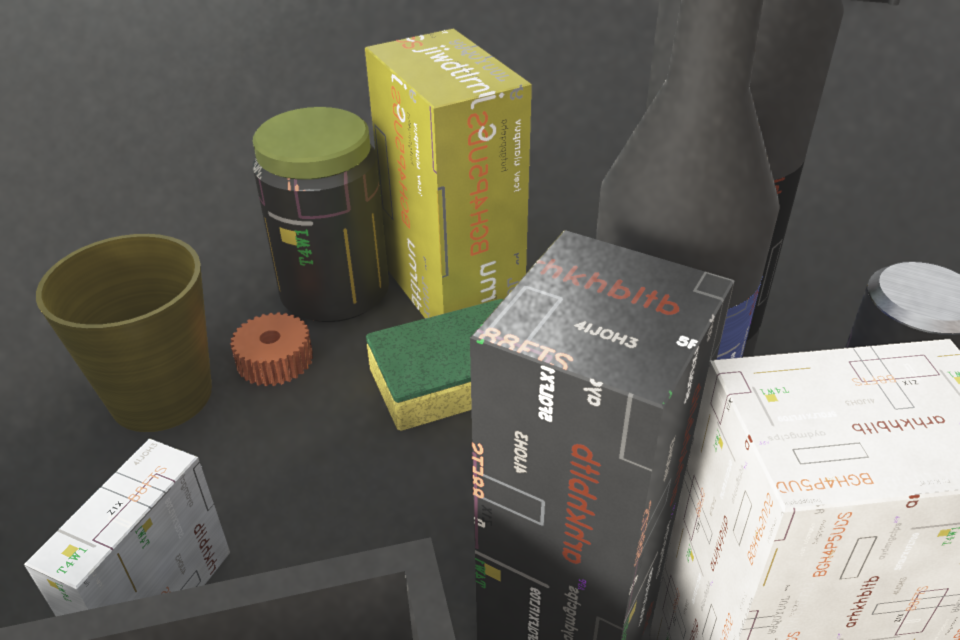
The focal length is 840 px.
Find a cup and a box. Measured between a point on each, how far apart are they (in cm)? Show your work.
Cup: at (142, 351), depth ≈ 46.3 cm
Box: at (450, 169), depth ≈ 49.1 cm
Gap across the image ≈ 19.9 cm
Depth gap = 49.1 − 46.3 = 2.8 cm
Total distance = √(gap across the image² + depth gap²) = √(19.9² + 2.8²) = 20.1 cm
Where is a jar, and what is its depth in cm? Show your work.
Pixel: (322, 212)
Edge pixels: (309, 108), (330, 321)
Apparent size = √((330 − 309)² + (321 − 108)²) = 214 px
True size ≈ 14.3 cm
Distance from the camera = focal length × true size / apparent size = 840 × 14.3 / 214 = 56.1 cm
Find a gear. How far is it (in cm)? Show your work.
Pixel: (272, 349)
Edge pixels: (234, 358), (309, 339)
Apparent size = √((309 − 234)² + (358 − 339)²) = 77 px
True size ≈ 4.9 cm
Distance from the camera = focal length × true size / apparent size = 840 × 4.9 / 77 = 53.5 cm
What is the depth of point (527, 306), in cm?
29.1
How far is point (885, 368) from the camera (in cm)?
28.6
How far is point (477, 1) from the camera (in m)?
1.09
